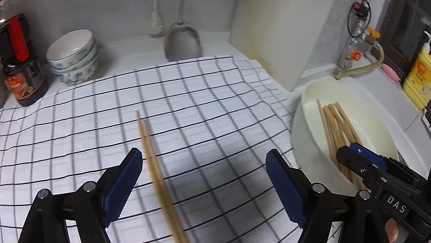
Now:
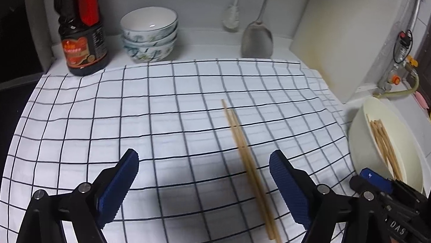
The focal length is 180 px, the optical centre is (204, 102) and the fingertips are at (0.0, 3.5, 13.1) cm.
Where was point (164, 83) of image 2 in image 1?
[86, 103]
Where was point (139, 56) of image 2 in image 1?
[65, 81]
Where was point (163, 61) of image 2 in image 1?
[88, 81]
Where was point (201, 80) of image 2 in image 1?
[119, 94]
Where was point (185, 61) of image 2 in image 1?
[105, 77]
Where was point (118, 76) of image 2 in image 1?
[51, 102]
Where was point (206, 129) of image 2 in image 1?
[118, 143]
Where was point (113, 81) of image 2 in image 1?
[47, 107]
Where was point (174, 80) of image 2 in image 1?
[95, 99]
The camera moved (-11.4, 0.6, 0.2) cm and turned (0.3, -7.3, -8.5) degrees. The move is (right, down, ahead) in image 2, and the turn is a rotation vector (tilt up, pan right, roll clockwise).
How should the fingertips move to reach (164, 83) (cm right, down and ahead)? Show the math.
Match in image 1: (86, 103)
Lens distortion: too large to triangulate
Depth by eye: about 31.9 cm
Right of the camera = (x - centre x) * depth / focal length = (164 - 204) * 31.9 / 180 = -7.1 cm
Down from the camera = (y - centre y) * depth / focal length = (83 - 102) * 31.9 / 180 = -3.4 cm
From the fingertips = (right, down, depth) - fingertips = (-7.1, -3.4, 31.9) - (0.0, 3.5, 13.1) = (-7.1, -6.9, 18.8) cm
Between the fingers? no
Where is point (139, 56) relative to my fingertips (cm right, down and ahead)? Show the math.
Match in image 1: (65, 81)
Lens distortion: too large to triangulate
Depth by eye: about 32.4 cm
Right of the camera: about -12.5 cm
Down from the camera: about -8.7 cm
From the fingertips = (right, down, depth) - fingertips = (-12.5, -8.7, 32.4) - (0.0, 3.5, 13.1) = (-12.5, -12.2, 19.3) cm
Between the fingers? no
